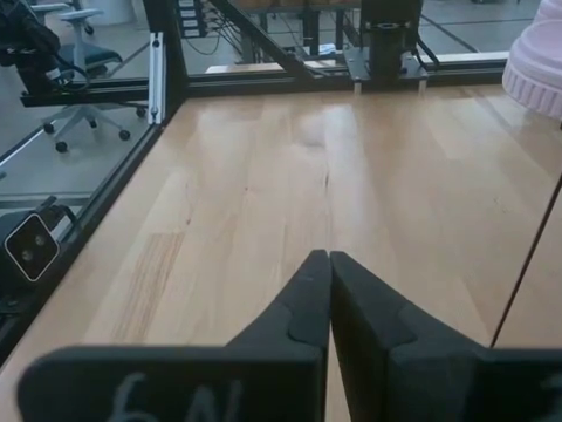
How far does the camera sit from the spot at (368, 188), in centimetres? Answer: 40.4 cm
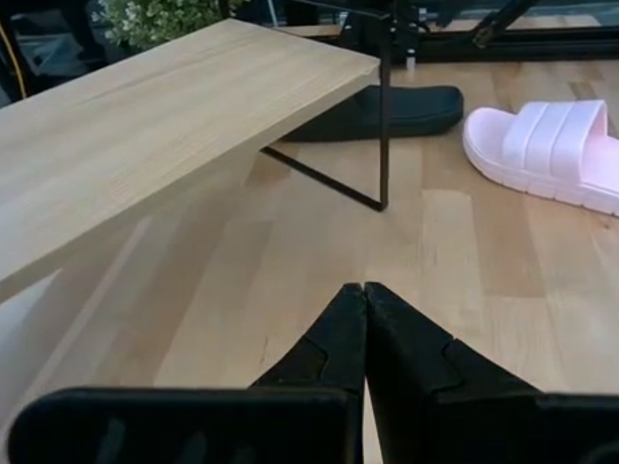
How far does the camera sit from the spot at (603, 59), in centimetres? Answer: 70.5 cm
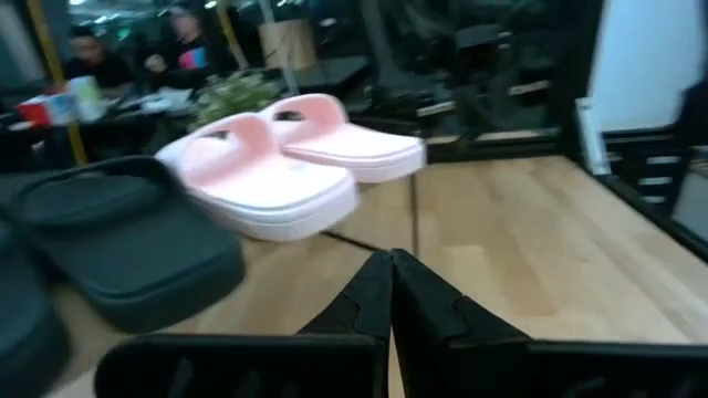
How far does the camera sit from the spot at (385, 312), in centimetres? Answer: 6.5 cm
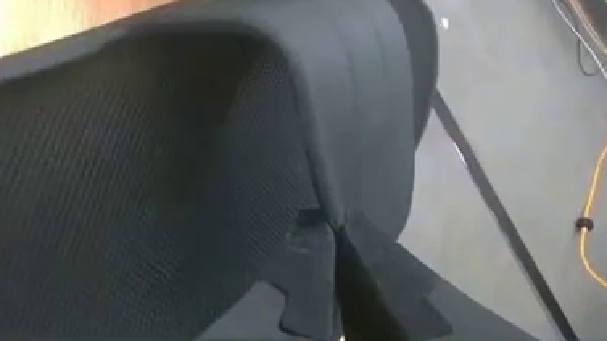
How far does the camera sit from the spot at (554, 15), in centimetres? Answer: 258.1 cm
